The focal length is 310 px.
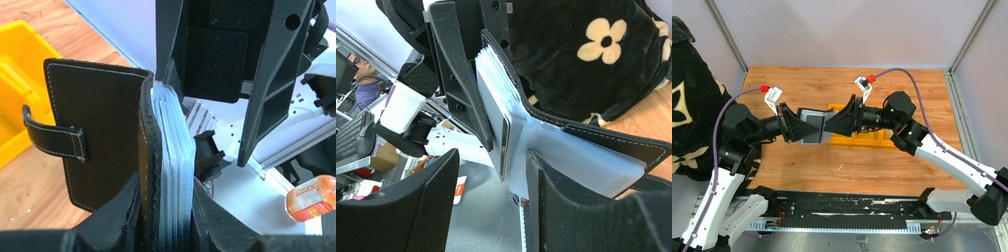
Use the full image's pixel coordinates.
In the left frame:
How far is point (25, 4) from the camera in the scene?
0.705 metres

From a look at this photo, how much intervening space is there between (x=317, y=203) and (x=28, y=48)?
80.9 cm

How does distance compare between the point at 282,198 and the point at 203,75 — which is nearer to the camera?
the point at 203,75

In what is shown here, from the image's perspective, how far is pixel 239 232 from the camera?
0.076 meters

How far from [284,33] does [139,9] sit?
2.428 ft

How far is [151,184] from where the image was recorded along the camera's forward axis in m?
0.087

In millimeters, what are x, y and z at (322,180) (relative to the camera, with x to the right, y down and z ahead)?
(435, 155, 849)

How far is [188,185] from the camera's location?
0.089 metres

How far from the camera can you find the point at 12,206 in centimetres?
44.5

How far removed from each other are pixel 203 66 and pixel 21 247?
0.193 m

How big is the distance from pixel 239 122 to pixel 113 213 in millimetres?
511

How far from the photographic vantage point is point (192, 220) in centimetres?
9.5

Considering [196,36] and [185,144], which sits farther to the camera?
[196,36]

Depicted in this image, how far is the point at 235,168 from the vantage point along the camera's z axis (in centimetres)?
87.3

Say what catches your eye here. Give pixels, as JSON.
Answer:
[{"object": "black card holder", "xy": [102, 120]}]

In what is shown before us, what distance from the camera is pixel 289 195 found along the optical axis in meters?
0.927

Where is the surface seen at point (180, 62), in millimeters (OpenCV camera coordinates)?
(8, -39, 193)

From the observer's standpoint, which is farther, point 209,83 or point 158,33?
point 209,83
